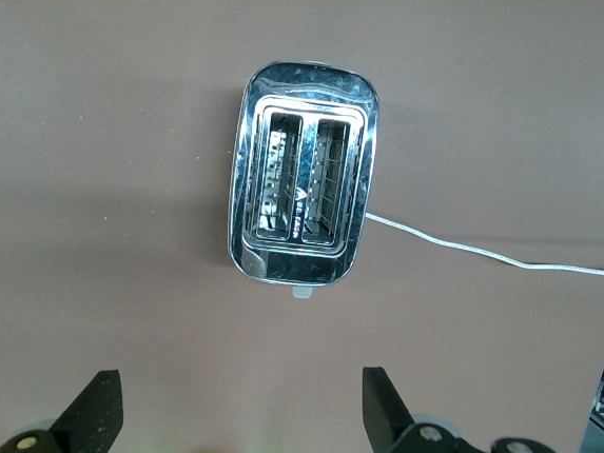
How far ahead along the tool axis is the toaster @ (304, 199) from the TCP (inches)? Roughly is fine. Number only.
12

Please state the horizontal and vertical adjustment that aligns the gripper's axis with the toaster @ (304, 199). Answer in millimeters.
right by 52 and up by 56

